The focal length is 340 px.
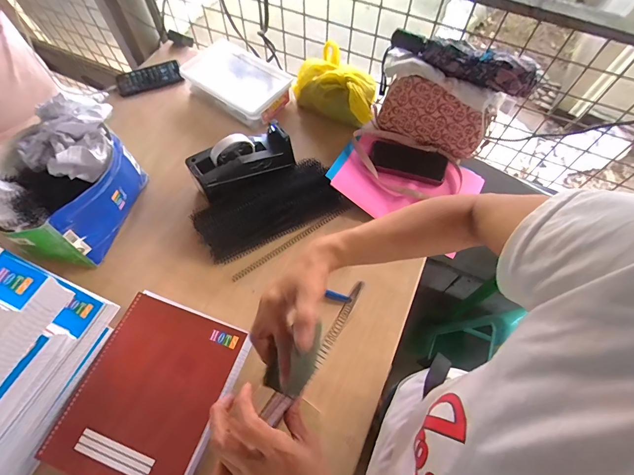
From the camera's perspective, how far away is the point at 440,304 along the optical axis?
1.455 meters

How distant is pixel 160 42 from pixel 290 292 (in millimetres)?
974

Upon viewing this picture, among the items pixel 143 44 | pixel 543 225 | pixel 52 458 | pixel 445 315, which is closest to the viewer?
pixel 543 225

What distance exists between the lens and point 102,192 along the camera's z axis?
572 mm

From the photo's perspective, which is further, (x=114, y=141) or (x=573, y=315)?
(x=114, y=141)

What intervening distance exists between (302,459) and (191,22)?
1.058 meters

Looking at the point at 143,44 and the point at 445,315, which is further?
the point at 445,315

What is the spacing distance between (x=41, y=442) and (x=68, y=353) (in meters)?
0.135

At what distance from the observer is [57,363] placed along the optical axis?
0.463 m

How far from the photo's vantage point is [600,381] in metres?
0.188

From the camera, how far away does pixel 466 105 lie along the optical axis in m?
0.677

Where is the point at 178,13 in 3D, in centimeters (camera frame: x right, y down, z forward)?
(-37.4, -60.7, 92.6)

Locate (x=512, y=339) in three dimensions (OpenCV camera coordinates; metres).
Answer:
(0.140, 0.073, 0.245)

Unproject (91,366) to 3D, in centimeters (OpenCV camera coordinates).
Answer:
(-35.0, 20.0, 53.1)

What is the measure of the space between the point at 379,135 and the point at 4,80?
80.9 cm

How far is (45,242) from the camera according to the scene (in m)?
0.544

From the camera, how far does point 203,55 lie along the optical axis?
890 millimetres

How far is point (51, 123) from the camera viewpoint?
560 mm

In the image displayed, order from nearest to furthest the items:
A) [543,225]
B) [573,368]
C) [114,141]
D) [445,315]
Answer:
1. [573,368]
2. [543,225]
3. [114,141]
4. [445,315]

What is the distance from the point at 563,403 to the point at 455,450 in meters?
0.072

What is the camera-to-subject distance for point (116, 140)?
61.0 centimetres

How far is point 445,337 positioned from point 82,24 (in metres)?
1.613

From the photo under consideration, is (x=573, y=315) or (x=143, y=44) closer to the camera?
(x=573, y=315)
